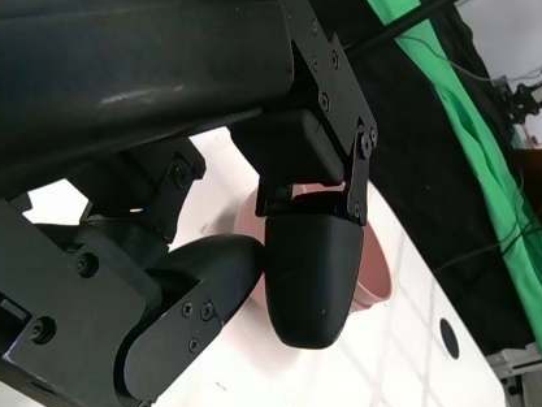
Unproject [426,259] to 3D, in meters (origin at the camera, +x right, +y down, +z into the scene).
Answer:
(0.307, 0.110, 0.994)

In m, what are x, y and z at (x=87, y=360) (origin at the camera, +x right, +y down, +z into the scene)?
(-0.031, 0.027, 0.088)

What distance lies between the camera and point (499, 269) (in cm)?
98.3

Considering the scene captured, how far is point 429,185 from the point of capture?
92.6cm

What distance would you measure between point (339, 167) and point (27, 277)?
80mm

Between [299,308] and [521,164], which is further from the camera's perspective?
[521,164]

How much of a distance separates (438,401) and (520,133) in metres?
1.12

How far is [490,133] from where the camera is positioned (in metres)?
1.10

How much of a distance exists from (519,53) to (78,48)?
2062 mm

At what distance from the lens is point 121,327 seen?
9.5 cm

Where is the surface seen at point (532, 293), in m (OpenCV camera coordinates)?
(0.519, 0.178, 0.982)

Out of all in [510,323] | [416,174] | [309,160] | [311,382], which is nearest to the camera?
[309,160]

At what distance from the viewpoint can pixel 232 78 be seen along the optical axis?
0.281 ft

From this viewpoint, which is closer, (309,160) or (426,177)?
(309,160)

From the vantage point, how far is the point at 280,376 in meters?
0.36

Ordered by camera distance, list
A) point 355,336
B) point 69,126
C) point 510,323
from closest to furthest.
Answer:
1. point 69,126
2. point 355,336
3. point 510,323

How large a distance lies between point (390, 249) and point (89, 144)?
61.1 cm

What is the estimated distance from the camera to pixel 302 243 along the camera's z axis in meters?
0.13

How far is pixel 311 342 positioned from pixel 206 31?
85 mm

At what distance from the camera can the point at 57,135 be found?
65 millimetres

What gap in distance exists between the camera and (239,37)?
0.284 ft

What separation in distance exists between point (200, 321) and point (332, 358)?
0.34 m

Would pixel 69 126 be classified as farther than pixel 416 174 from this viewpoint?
No
